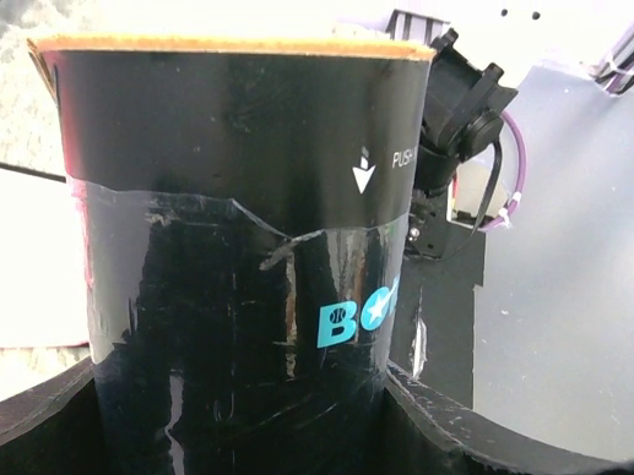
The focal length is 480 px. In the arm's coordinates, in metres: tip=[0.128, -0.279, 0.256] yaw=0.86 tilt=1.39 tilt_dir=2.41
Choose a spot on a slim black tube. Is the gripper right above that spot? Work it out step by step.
Slim black tube: at (243, 306)
Spot straight below the gripper: (246, 353)
Gap right in the picture ≈ -0.005 m
Gap up in the picture ≈ -0.022 m, ignoring height (the point only appears above the landing spot because of the viewpoint)
Picture right, in the arm's axes = (cos(yaw), sin(yaw)) = (cos(0.86), sin(0.86)) = (0.652, 0.758)
Picture up, in the arm's axes = (-sin(yaw), cos(yaw)) = (-0.758, 0.652)
Move = gap right × picture right + gap up × picture up = -0.005 × (0.652, 0.758) + (-0.022) × (-0.758, 0.652) = (0.013, -0.018) m
New position = tip + move = (0.128, -0.279) + (0.013, -0.018) = (0.141, -0.297) m
Distance to move = √(0.013² + (-0.018)²) = 0.022 m
Lined up (within 0.02 m)? 0.022 ≥ 0.02, so no
